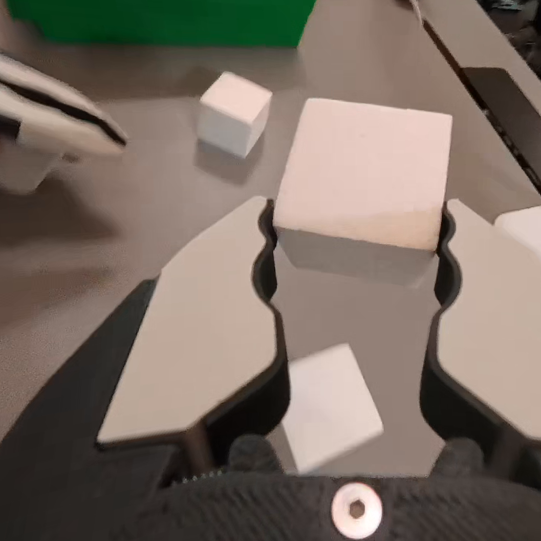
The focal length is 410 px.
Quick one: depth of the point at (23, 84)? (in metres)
0.293 m
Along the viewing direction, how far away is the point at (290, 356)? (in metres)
0.330 m
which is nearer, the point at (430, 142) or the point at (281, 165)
the point at (430, 142)
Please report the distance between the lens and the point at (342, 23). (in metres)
0.541 m
